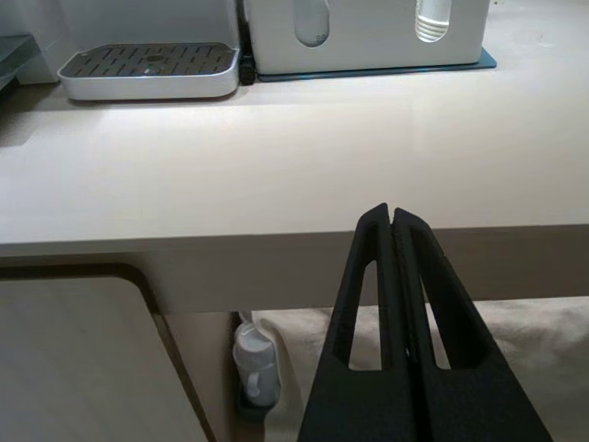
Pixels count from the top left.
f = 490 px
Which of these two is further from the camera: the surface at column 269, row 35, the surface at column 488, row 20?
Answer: the surface at column 488, row 20
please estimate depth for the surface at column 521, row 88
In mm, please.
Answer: 547mm
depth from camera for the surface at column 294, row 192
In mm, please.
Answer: 420mm
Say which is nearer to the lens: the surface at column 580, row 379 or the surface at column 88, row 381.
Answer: the surface at column 88, row 381
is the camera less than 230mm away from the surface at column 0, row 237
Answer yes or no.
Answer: no
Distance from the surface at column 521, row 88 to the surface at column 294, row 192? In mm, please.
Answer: 320mm
